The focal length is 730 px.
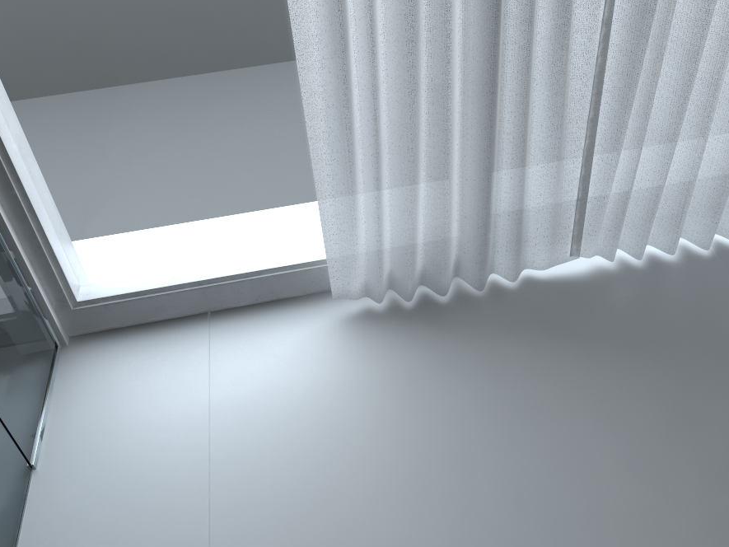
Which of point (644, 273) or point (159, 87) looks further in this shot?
point (644, 273)

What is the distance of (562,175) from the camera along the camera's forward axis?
164 centimetres

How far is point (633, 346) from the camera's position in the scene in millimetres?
1669

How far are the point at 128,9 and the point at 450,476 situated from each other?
1095 millimetres

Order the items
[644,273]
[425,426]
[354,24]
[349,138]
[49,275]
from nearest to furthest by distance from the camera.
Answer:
[354,24], [349,138], [425,426], [49,275], [644,273]

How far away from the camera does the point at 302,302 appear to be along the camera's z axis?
1847 mm

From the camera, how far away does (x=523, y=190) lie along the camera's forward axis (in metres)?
1.63

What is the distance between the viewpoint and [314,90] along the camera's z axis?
1.40 m

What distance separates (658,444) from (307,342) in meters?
0.79

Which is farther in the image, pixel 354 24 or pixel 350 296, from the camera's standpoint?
pixel 350 296

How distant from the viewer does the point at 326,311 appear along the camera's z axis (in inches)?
71.6

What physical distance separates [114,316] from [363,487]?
0.75 metres

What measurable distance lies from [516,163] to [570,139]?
13cm

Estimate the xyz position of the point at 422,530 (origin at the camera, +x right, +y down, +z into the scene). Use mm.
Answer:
(110, 474, 1410)

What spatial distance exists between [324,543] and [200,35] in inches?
39.2

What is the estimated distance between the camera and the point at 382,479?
4.89ft

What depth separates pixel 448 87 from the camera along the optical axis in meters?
1.41

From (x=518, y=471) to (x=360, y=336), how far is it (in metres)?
0.48

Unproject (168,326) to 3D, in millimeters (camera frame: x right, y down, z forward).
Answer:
(-482, 129, 1826)

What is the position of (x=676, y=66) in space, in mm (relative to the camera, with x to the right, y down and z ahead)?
(659, -435, 1485)

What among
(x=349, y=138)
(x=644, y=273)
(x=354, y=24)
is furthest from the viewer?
(x=644, y=273)

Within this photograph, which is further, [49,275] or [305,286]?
[305,286]

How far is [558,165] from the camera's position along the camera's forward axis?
1.58 metres
